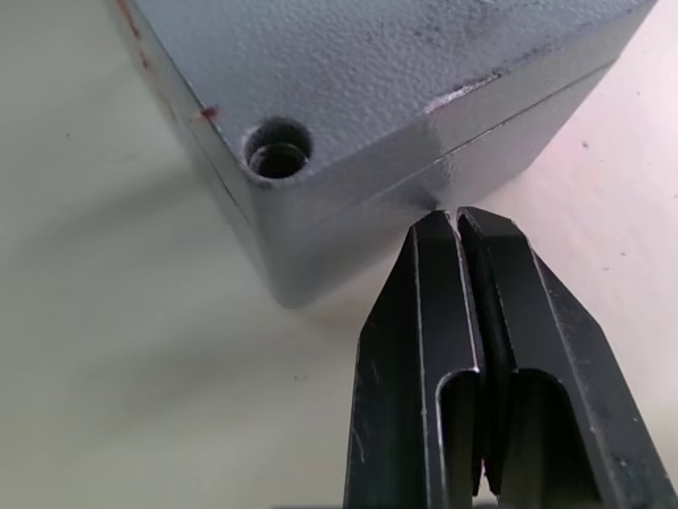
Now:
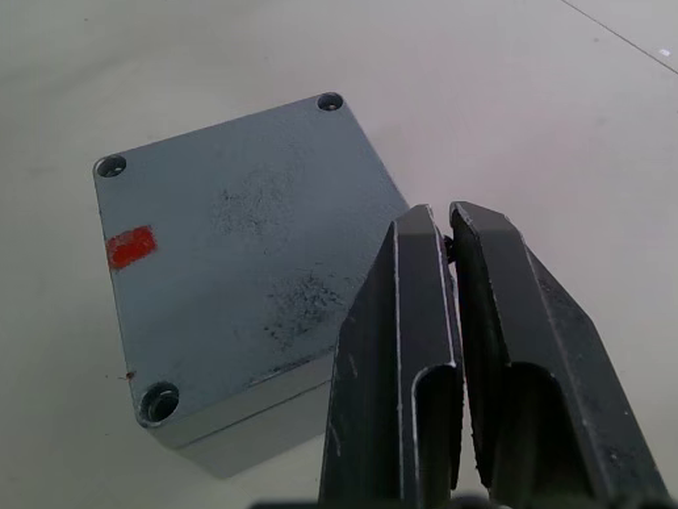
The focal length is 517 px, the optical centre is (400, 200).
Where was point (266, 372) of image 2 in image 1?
moved
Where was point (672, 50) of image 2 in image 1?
out of view
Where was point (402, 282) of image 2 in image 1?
on the gripper
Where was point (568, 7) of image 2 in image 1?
out of view
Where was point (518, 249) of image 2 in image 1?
on the gripper
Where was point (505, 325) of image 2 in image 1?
on the gripper
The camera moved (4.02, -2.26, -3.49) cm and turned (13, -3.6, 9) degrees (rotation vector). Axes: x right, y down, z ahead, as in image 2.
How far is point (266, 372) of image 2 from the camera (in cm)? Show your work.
Match in image 1: it moved, so can't triangulate
Depth by eye ≈ 10.2 cm
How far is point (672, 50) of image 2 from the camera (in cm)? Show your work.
Match in image 1: out of view, so can't triangulate
Depth by eye ≈ 26.9 cm
